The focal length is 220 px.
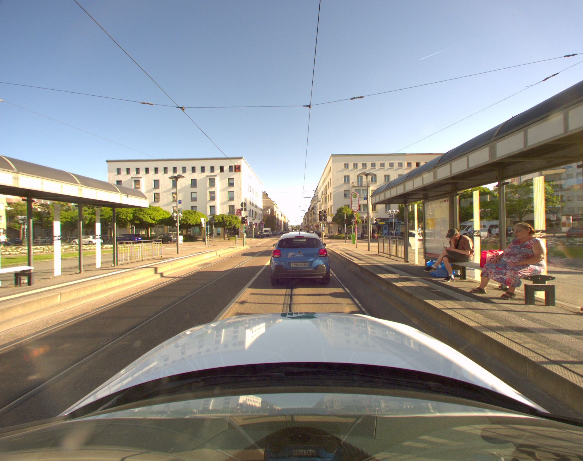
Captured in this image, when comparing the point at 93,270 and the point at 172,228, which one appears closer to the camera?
the point at 93,270

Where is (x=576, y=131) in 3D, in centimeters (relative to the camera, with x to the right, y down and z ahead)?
(287, -99, 223)

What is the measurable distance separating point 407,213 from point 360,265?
2.99 meters

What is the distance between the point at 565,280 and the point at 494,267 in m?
4.04

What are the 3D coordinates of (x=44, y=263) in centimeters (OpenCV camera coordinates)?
(-1396, 187, 1214)

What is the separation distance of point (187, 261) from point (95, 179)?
14.9 ft

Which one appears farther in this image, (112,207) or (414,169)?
(112,207)

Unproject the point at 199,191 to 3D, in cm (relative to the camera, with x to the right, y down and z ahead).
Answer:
(-2129, -826, 4852)

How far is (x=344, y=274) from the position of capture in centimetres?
753

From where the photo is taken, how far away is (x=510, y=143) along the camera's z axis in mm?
2896

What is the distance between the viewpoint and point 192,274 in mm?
7980

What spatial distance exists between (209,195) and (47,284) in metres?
45.6

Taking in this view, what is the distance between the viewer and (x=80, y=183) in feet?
19.2

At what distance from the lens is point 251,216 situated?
56.7m

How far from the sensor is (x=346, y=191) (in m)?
48.5

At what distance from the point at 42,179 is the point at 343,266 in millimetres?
9013

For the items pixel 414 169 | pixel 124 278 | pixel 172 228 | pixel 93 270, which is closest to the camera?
pixel 414 169

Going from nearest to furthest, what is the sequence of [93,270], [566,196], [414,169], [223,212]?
[414,169] → [93,270] → [223,212] → [566,196]

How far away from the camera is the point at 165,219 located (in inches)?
1577

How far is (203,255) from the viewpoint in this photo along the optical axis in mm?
11681

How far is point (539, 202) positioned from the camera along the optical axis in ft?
12.6

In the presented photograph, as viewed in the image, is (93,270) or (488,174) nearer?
(488,174)

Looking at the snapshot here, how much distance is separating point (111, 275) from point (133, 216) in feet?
121
